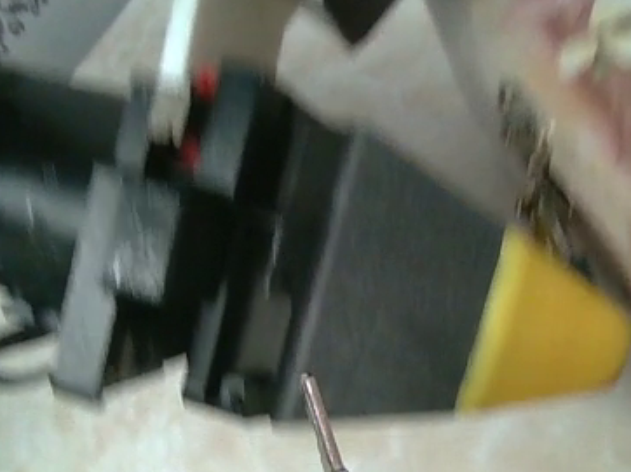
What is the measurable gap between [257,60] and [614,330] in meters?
0.097

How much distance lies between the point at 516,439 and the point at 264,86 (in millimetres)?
142

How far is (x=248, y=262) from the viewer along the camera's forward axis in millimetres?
135

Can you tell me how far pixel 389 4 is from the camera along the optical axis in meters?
0.169

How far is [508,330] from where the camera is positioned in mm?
119

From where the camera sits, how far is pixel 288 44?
1.412 ft

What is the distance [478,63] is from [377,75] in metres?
0.208

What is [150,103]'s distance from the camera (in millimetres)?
125

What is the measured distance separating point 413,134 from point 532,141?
0.607 feet

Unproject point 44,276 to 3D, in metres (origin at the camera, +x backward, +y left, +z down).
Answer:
(-0.154, 0.060, 0.009)

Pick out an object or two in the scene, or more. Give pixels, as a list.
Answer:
- key [332, 462]

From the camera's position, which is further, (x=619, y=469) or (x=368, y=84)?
(x=368, y=84)

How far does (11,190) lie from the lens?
15.1 centimetres

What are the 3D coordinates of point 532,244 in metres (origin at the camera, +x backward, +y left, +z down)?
(-0.119, -0.038, 0.002)

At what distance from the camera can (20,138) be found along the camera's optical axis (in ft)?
0.506

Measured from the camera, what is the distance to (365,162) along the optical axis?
0.408 ft

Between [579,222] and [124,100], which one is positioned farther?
[124,100]

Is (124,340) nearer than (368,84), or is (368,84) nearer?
(124,340)
